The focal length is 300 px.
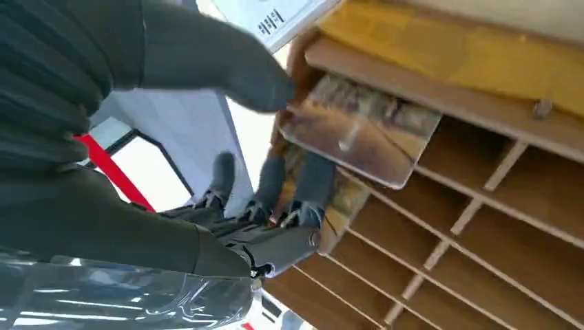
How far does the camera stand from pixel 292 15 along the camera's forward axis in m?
0.176

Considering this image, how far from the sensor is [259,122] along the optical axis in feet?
1.087

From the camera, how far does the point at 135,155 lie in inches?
120.82

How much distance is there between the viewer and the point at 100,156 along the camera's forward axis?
2.977ft

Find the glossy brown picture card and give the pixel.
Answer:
(361, 131)
